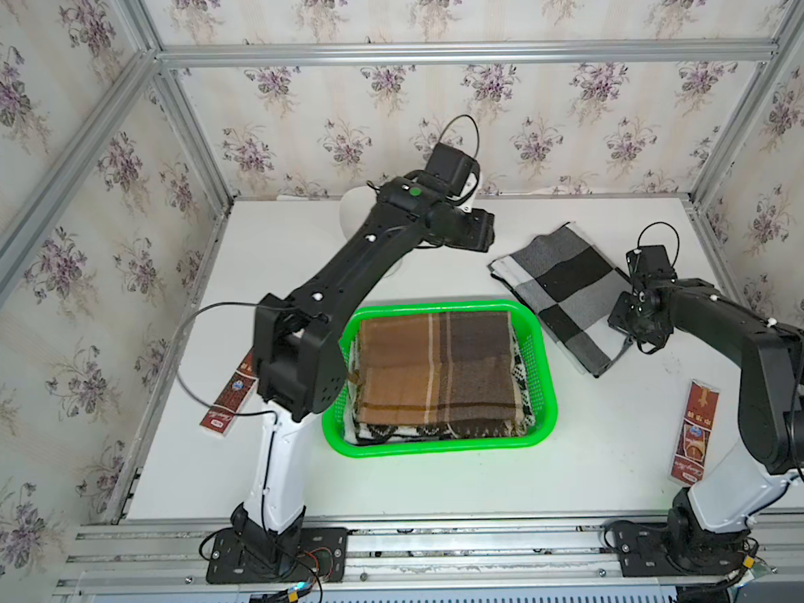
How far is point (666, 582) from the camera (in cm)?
73.2
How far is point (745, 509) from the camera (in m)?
0.58
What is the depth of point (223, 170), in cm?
120.7
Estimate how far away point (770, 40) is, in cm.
96.9
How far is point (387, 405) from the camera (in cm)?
78.7
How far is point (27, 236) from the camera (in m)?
0.64
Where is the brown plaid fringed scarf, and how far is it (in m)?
(459, 372), 0.841 m
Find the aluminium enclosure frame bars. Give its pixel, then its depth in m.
(166, 57), 0.955 m
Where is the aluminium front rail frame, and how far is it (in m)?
(551, 571), 0.737 m
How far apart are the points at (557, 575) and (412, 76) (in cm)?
91.8
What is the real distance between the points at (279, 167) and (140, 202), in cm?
32.3
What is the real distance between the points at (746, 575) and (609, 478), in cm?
21.1
